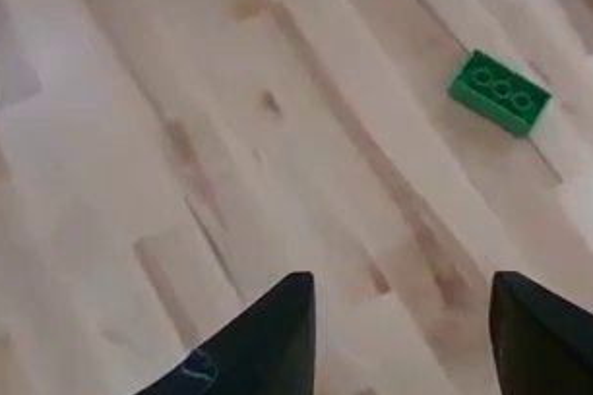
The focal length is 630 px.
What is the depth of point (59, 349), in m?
0.384
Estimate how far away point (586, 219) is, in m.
0.437
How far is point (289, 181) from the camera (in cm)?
42.8
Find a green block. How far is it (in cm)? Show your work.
Location: (491, 88)
Edge pixels: (461, 71), (537, 118)
Span in pixels = sqrt((537 - 461)^2 + (118 - 71)^2) = 89 px
Physical span ≈ 6.2 cm
Depth = focal length * physical span / span in pixels = 630 * 6.2 / 89 = 43.9 cm
